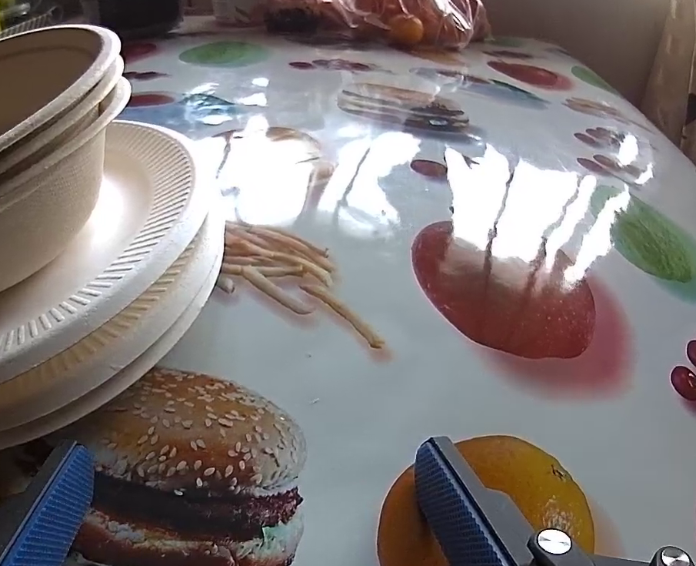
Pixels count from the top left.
**Question:** Camera distance of the tabletop located at (483, 226) in cm? Return JSON.
**Answer:** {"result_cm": 21.5}

**Question:** Camera distance of point (210, 242) in cm? Return JSON.
**Answer:** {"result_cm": 15.0}

**Question:** Camera distance of point (68, 139) in cm? Return JSON.
**Answer:** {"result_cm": 10.4}

**Question:** Camera distance of point (642, 319) in cm? Return JSON.
**Answer:** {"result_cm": 18.2}

**Question:** Camera distance of point (320, 179) in cm? Return JSON.
**Answer:** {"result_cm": 22.8}

**Question:** Camera distance of point (192, 55) in cm? Return JSON.
**Answer:** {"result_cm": 39.2}

